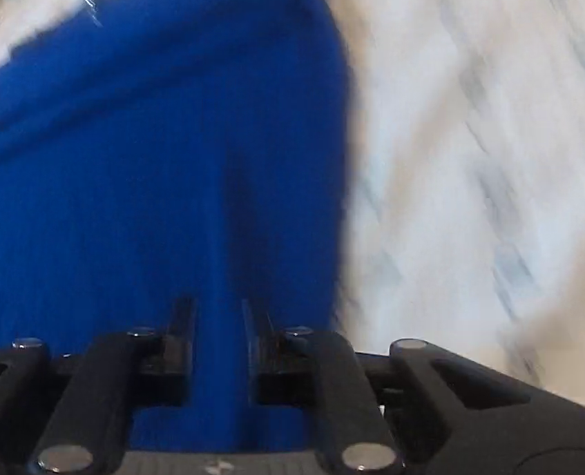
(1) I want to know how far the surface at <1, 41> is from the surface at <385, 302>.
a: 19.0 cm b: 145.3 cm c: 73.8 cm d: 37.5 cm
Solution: c
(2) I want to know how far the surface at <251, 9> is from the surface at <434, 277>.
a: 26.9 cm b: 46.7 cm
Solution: a
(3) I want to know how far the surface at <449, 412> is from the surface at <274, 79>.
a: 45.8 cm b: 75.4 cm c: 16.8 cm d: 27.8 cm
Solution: d
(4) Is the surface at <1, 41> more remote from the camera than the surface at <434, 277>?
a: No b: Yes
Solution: b
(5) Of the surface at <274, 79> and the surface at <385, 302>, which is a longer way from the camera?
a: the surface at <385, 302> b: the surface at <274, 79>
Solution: b
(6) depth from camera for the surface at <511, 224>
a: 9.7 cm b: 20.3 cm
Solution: b
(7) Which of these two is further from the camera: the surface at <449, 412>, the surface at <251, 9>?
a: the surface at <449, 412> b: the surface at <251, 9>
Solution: b
